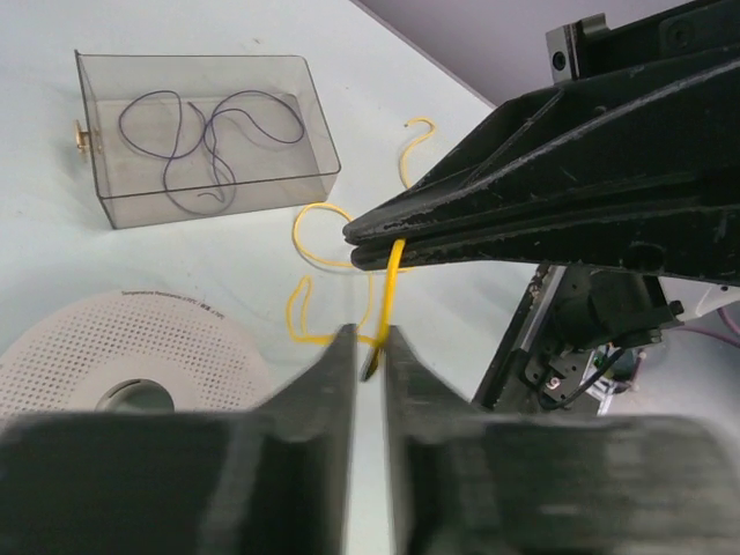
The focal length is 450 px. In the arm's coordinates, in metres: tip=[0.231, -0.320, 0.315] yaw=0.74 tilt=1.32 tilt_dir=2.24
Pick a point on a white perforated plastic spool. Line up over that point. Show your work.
White perforated plastic spool: at (109, 340)
Going straight down, the gripper lands at: (276, 431)
Offset right in the picture ≈ -0.138 m
Offset up in the picture ≈ 0.054 m
Picture right, in the arm's axes = (cos(yaw), sin(yaw)) = (cos(0.74), sin(0.74)) = (0.738, 0.674)
Picture up, in the arm's axes = (-sin(yaw), cos(yaw)) = (-0.674, 0.738)
Move = offset right × picture right + offset up × picture up = -0.138 × (0.738, 0.674) + 0.054 × (-0.674, 0.738) = (-0.138, -0.053) m
New position = tip + move = (0.231, -0.320) + (-0.138, -0.053) = (0.093, -0.373) m
Length of the move = √((-0.138)² + (-0.053)²) = 0.148 m
Lined up before the move (within 0.02 m)? 0.148 ≥ 0.02, so no
